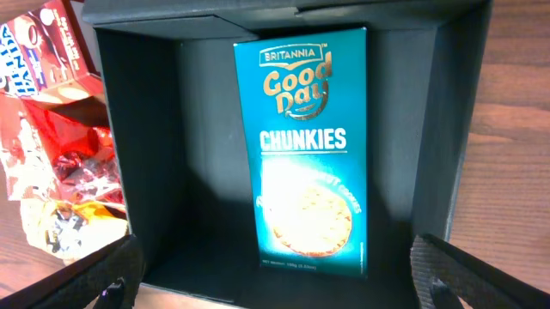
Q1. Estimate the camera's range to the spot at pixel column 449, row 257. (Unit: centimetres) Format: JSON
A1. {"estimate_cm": 7.4}

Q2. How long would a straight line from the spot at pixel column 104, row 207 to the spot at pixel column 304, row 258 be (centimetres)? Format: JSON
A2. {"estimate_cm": 21.2}

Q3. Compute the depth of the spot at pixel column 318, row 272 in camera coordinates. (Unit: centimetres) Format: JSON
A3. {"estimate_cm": 20.5}

